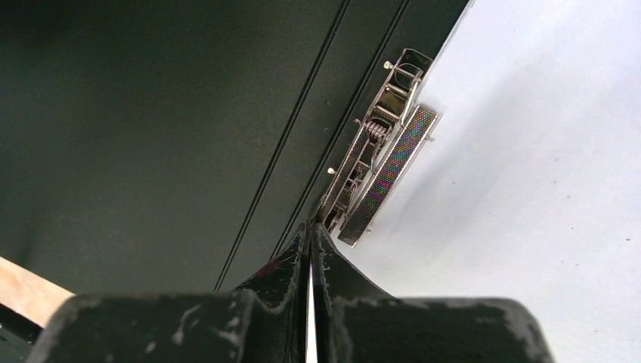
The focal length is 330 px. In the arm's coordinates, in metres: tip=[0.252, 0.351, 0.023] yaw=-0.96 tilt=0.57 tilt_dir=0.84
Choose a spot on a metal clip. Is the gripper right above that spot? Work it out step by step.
Metal clip: pixel (397, 124)
Spot straight below the gripper: (325, 192)
Gap right in the picture ≈ 0.039 m
Gap up in the picture ≈ 0.041 m
Picture right, in the arm's axes = (cos(yaw), sin(yaw)) = (cos(-0.96), sin(-0.96)) = (0.574, -0.819)
Picture up, in the arm's axes = (-sin(yaw), cos(yaw)) = (0.819, 0.574)
Move = gap right * picture right + gap up * picture up = 0.039 * (0.574, -0.819) + 0.041 * (0.819, 0.574) = (0.056, -0.008) m
Target = tip + move = (0.252, 0.351) + (0.056, -0.008) = (0.308, 0.343) m
Distance to move = sqrt(0.056^2 + (-0.008)^2) = 0.057 m
Lined up (within 0.02 m)? 0.057 >= 0.02, so no
